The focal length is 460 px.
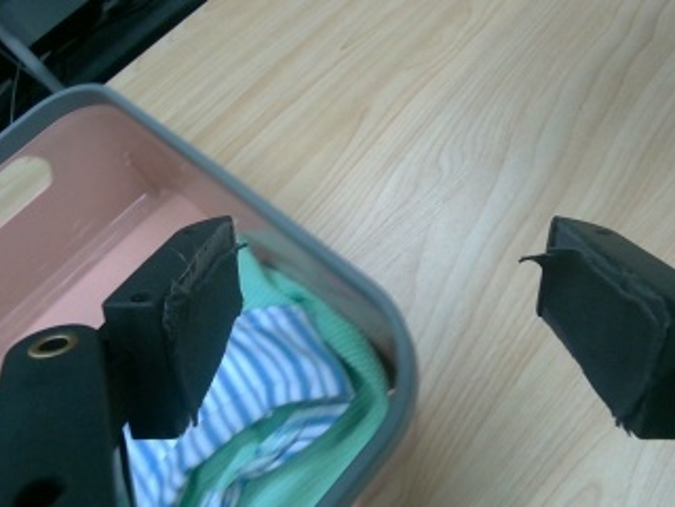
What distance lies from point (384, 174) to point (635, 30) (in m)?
0.19

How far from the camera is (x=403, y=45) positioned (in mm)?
347

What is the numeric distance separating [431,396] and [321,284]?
0.08 m

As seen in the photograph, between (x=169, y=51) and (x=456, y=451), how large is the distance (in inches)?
16.29

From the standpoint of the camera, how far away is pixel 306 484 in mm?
201

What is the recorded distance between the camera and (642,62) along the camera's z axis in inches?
10.98

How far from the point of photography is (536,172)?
262 millimetres

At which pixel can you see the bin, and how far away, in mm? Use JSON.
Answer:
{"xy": [36, 127], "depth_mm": 269}

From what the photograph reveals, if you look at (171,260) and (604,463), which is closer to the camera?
(171,260)

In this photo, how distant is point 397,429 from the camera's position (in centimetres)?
13.5

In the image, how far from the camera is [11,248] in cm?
28.9

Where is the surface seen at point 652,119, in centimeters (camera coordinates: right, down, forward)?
(18.4, -7.8, 25.7)

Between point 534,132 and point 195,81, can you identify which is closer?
point 534,132

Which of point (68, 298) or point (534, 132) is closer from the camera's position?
point (534, 132)

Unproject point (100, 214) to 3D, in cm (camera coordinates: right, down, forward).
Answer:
(-16.0, -2.6, 31.6)

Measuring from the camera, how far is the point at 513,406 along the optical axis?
20.6 centimetres

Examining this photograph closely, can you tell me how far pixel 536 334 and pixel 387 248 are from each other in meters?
0.09

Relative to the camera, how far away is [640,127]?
0.843 feet
